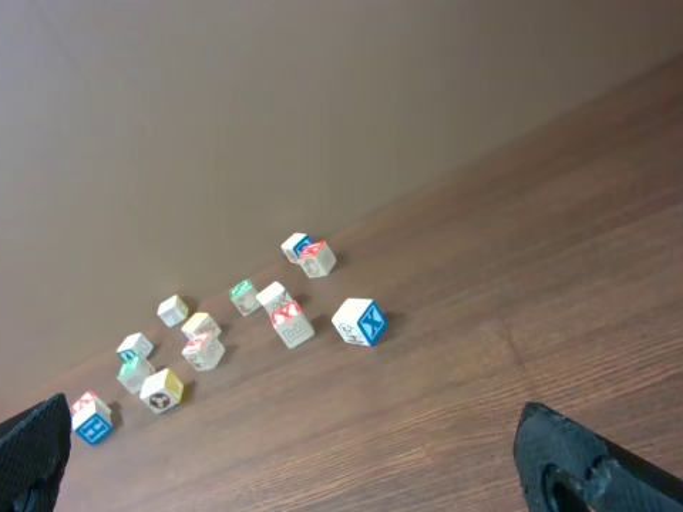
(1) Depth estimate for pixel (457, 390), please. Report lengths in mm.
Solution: 324mm
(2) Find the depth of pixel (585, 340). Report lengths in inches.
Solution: 12.2in
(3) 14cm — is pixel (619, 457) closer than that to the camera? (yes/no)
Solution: Yes
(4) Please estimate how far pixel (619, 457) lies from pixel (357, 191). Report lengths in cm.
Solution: 55.6cm
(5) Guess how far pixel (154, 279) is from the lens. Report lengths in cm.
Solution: 64.9cm
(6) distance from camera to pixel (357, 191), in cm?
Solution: 61.6cm
